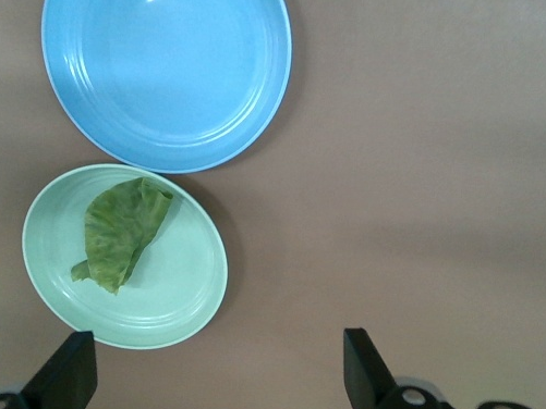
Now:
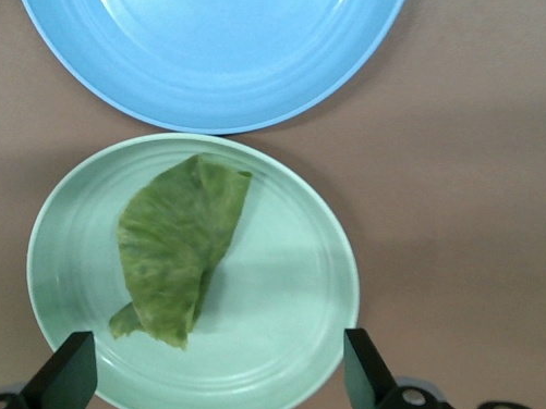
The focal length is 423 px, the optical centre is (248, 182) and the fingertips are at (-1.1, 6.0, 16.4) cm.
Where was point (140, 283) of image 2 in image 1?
[94, 250]
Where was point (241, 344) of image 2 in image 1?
[154, 298]
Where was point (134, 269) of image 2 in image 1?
[92, 240]
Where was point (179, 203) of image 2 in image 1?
[127, 205]
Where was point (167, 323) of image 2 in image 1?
[106, 277]
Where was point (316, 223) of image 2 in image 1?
[210, 233]
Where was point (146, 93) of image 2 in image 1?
[116, 136]
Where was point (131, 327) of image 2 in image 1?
[84, 276]
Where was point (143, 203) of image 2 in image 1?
[104, 200]
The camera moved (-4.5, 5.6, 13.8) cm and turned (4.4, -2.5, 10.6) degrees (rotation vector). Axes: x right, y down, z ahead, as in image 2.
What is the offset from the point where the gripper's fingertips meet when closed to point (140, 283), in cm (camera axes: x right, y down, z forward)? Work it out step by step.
In image 1: (94, 250)
Lens distortion: small
With the camera's turn undone = (94, 250) rotated by (-4.4, 2.5, -10.6) degrees = (130, 308)
Parallax in y = 308 - 283 = 25 px
Pixels from centre = 308 - 182 = 126 px
Depth = (focal length × move down - pixels from centre × move ahead) / parallax = (423 × 5.6 - 126 × 13.8) / 25 = (2368.8 - 1738.8) / 25 = 630 / 25 = 25.2 cm
Right of the camera = (x - centre x) × depth / focal length = (140 - 248) × 25.2 / 423 = -6.4 cm
Down from the camera = (y - centre y) × depth / focal length = (283 - 182) × 25.2 / 423 = 6.0 cm
From the fingertips = (right, down, depth) - fingertips = (-6.4, 6.0, 25.2) - (-1.1, 6.0, 16.4) = (-5.3, 0.0, 8.8) cm
Between the fingers? no
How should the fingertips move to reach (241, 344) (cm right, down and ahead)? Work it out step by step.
In image 1: (154, 298)
Lens distortion: small
With the camera's turn undone = (154, 298) rotated by (-4.4, 2.5, -10.6) degrees = (197, 347)
Parallax in x = 197 - 241 = -44 px
Pixels from centre = 197 - 248 = -51 px
Depth = (focal length × move right - pixels from centre × move ahead) / parallax = (423 × (-4.5) - (-51) × 13.8) / (-44) = (-1903.5 - (-703.8)) / (-44) = -1199.7 / (-44) = 27.3 cm
Right of the camera = (x - centre x) × depth / focal length = (241 - 248) × 27.3 / 423 = -0.5 cm
Down from the camera = (y - centre y) × depth / focal length = (344 - 182) × 27.3 / 423 = 10.5 cm
From the fingertips = (right, down, depth) - fingertips = (-0.5, 10.5, 27.3) - (-1.1, 6.0, 16.4) = (0.6, 4.5, 10.9) cm
Between the fingers? no
